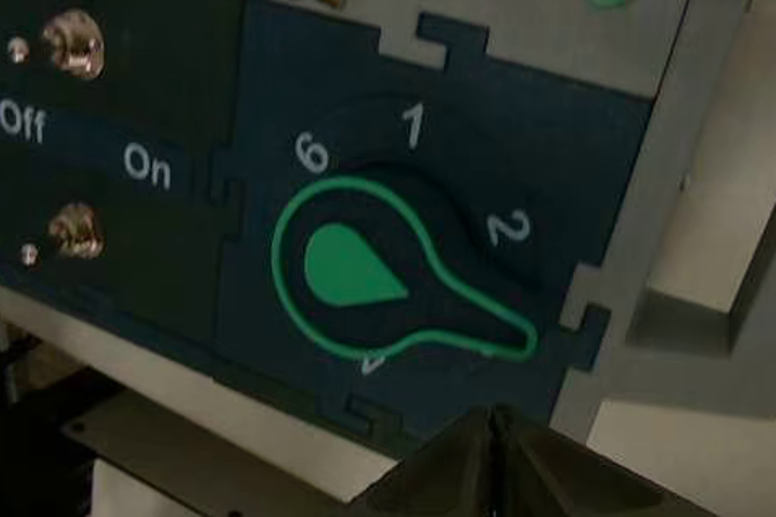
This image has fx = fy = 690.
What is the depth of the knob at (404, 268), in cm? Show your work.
Real size: about 3.5 cm
Endpoints: (403, 351), (405, 194)
Apparent size = sqrt((405 - 403)^2 + (351 - 194)^2) = 157 px
Depth = focal length * real size / apparent size = 690 * 3.5 / 157 = 15.4 cm
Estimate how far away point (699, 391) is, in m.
0.156
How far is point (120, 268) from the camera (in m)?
0.208
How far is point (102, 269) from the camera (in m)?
0.211
